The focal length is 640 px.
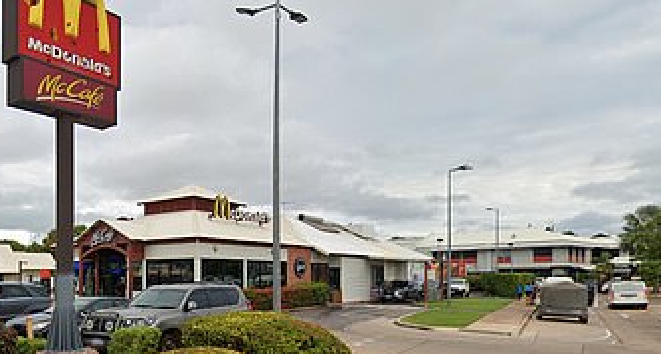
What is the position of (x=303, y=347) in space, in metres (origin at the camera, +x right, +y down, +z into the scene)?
(-0.45, 2.62, 9.89)

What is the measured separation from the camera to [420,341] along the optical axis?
2102 centimetres

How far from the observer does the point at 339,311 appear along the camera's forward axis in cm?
3339

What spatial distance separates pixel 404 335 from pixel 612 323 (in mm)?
12162

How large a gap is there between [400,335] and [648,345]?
7332mm

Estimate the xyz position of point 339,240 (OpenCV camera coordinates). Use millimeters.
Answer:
(415, 4403, 45012)

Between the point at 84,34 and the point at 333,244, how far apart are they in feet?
111

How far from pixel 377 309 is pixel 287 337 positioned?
2620 centimetres

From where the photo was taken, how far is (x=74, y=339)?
26.7ft

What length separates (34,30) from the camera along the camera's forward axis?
7830 mm

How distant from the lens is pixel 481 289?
58.8 meters

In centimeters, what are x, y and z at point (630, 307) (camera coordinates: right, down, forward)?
(1662, 742, 3976)

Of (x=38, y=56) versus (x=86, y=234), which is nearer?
(x=38, y=56)

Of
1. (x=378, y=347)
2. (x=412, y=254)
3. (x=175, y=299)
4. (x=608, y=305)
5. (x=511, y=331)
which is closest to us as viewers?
(x=175, y=299)

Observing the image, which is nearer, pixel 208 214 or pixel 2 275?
pixel 208 214

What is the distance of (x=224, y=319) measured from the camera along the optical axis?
9.95 meters

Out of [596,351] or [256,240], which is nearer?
[596,351]

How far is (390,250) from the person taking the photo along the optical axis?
5197 cm

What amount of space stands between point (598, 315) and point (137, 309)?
2843 cm

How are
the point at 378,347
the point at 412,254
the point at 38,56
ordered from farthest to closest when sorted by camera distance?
the point at 412,254, the point at 378,347, the point at 38,56

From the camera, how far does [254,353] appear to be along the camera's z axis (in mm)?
9206

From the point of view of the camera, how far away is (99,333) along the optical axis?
42.1 ft

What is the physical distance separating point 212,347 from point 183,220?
2365 cm
